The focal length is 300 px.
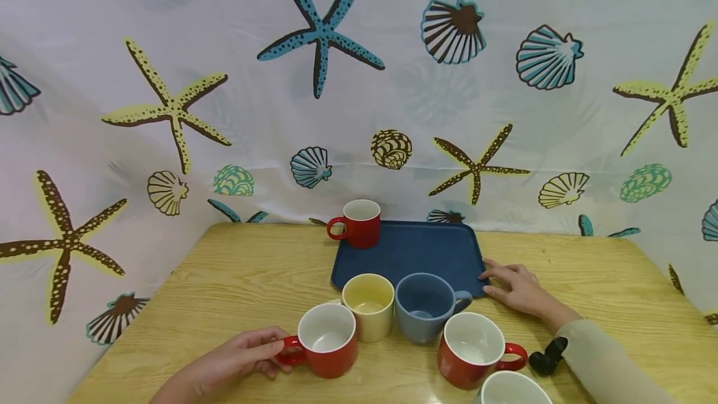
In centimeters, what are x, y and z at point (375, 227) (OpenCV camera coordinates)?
(-0.8, 6.5, 64.7)

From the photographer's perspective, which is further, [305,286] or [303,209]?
[303,209]

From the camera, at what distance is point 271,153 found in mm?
601

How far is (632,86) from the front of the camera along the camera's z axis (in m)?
0.477

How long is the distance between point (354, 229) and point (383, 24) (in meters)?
0.414

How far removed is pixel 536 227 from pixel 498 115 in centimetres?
32.8

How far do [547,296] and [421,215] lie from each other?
316mm

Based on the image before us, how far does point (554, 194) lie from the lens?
63.2cm

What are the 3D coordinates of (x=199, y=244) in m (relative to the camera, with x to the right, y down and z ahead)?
(-0.408, 0.111, 0.677)

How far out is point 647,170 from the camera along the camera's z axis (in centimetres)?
57.7

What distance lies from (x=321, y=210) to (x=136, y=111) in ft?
1.261

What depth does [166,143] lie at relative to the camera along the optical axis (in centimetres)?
56.6

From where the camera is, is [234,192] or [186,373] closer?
[186,373]

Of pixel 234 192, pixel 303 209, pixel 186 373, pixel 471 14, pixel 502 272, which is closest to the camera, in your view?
pixel 186 373

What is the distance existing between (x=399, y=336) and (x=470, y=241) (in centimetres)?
28.8

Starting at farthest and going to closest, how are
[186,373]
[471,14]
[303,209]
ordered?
[303,209] > [471,14] > [186,373]

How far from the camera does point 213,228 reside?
0.724 m

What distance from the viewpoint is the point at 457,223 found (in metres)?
0.711

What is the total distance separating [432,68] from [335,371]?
53.5 centimetres

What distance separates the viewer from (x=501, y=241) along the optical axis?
0.664 metres

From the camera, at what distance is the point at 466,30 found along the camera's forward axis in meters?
0.440

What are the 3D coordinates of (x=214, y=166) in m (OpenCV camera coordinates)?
(-0.338, -0.077, 0.610)
